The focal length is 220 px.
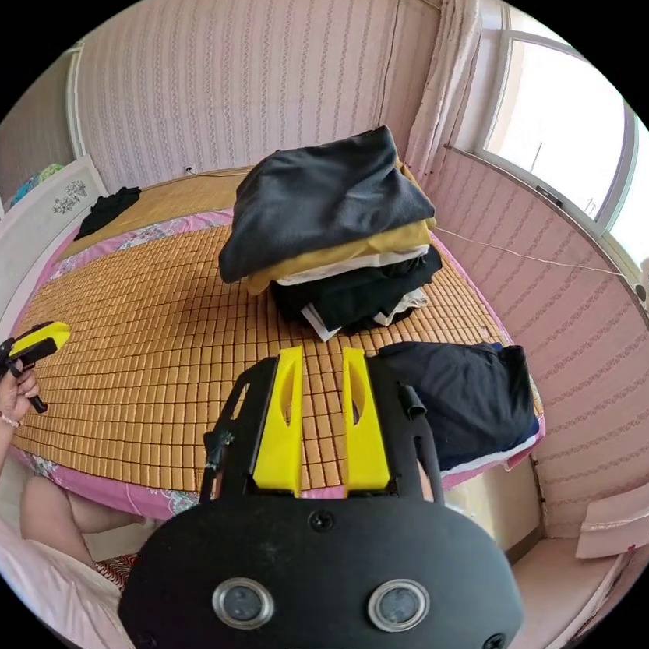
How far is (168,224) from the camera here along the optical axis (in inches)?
30.23

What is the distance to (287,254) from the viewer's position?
0.29 metres

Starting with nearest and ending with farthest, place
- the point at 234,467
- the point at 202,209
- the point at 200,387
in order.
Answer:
the point at 234,467 < the point at 200,387 < the point at 202,209

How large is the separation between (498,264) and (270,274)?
133.1 cm

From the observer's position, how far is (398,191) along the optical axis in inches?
10.97

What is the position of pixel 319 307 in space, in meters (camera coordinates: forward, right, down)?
(0.385, -0.010, -0.030)

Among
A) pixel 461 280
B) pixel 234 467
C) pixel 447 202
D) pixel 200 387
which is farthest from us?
pixel 447 202

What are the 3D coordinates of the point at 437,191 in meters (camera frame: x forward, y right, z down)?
(1.388, 0.852, -1.034)

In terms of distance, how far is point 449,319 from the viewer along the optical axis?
1.745 feet

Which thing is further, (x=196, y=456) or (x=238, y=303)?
(x=238, y=303)

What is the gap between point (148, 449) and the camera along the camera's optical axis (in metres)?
0.27

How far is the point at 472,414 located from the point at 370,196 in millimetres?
362

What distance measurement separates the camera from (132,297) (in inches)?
19.62

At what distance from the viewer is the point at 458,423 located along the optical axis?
0.28 meters

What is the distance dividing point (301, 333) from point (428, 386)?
270 millimetres

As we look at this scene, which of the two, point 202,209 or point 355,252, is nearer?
point 355,252

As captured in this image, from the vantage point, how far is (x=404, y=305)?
0.48 m

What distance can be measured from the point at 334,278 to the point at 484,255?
1.26 metres

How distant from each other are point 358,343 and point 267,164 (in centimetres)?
38.5

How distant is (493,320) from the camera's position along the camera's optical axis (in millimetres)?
554

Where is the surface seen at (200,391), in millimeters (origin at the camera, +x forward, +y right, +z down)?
(360, -235, 122)

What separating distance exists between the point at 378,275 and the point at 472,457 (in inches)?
14.03
